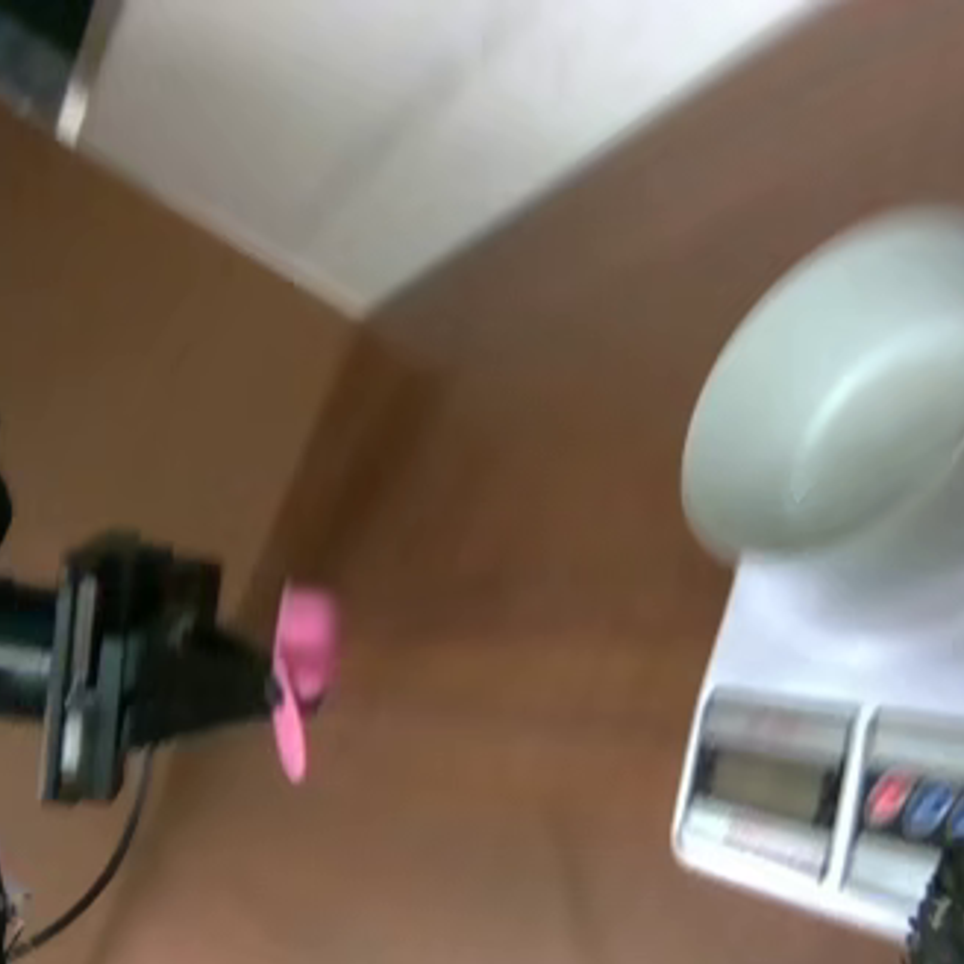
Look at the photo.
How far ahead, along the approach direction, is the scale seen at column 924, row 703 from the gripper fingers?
About 17.2 cm, forward only.
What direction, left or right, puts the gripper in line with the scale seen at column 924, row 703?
Right, that's it.
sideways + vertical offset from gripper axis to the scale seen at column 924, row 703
The gripper should go 13.7 cm to the right and 9.9 cm down.
